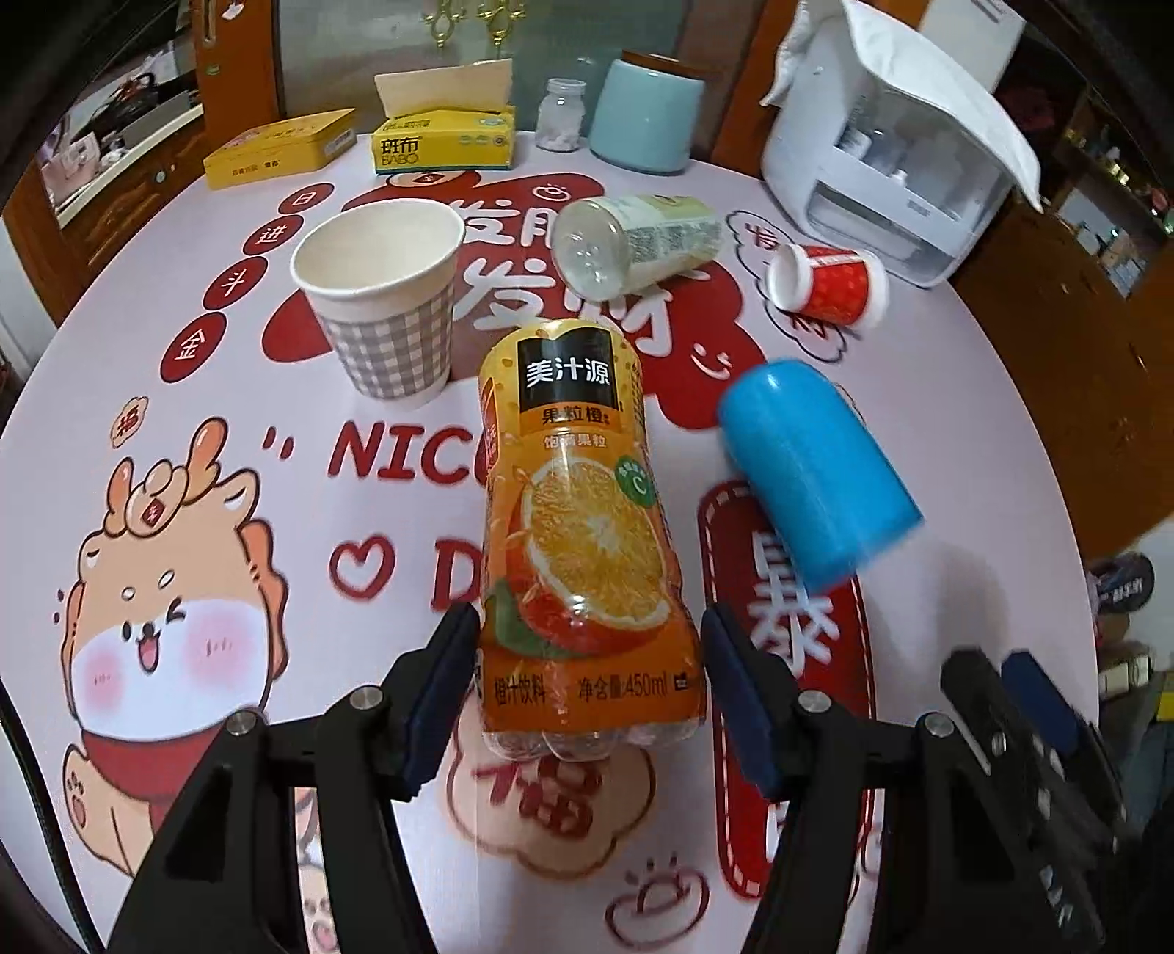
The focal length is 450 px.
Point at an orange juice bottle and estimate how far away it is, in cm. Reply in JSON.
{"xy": [580, 529], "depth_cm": 10.8}
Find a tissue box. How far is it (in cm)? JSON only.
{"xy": [445, 140], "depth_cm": 30.1}
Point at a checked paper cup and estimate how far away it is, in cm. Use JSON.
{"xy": [382, 294], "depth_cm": 13.3}
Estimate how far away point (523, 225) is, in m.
0.30
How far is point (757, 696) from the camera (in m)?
0.08
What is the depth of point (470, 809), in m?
0.14
